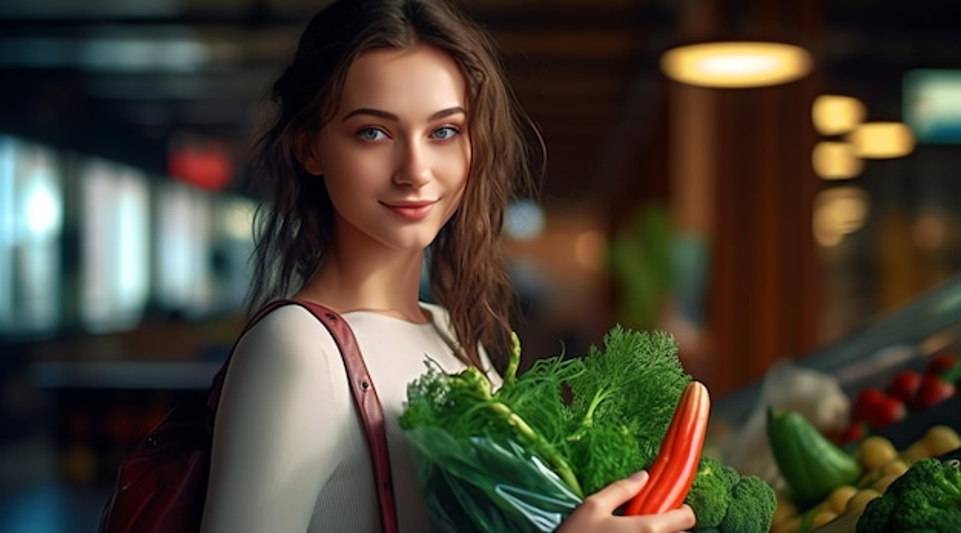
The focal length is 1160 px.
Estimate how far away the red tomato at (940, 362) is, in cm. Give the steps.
Opposite edges: (925, 371), (958, 358)
True size ≈ 7.9 cm
Size in the image = √((958 - 925)² + (371 - 358)²) = 35 px
Distance from the camera = focal length · true size / size in the image = 1160 · 7.9 / 35 = 261.8 cm
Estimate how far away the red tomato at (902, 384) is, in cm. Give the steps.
Opposite edges: (912, 370), (898, 398)
True size ≈ 7.1 cm
Size in the image = √((912 - 898)² + (398 - 370)²) = 31 px
Distance from the camera = focal length · true size / size in the image = 1160 · 7.1 / 31 = 265.7 cm
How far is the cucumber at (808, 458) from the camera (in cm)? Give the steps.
Opposite edges: (768, 408), (814, 504)
True size ≈ 19.0 cm
Size in the image = √((814 - 768)² + (504 - 408)²) = 106 px
Distance from the camera = focal length · true size / size in the image = 1160 · 19.0 / 106 = 207.9 cm
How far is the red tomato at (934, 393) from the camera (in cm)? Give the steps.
Opposite edges: (916, 392), (955, 392)
True size ≈ 8.3 cm
Size in the image = 955 - 916 = 39 px
Distance from the camera = focal length · true size / size in the image = 1160 · 8.3 / 39 = 246.9 cm
